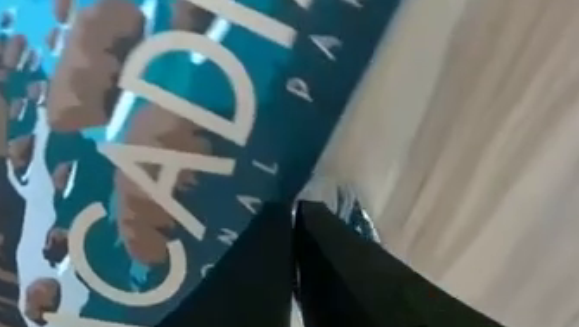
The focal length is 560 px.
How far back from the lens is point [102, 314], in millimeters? Around 142 mm.
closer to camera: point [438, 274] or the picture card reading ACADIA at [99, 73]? The picture card reading ACADIA at [99, 73].
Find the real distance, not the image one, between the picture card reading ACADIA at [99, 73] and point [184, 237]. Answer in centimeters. Around 4.3 cm.
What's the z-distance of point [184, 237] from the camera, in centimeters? Around 13.1 cm.
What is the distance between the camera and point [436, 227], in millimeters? Around 131 mm.
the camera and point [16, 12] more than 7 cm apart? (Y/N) Y.
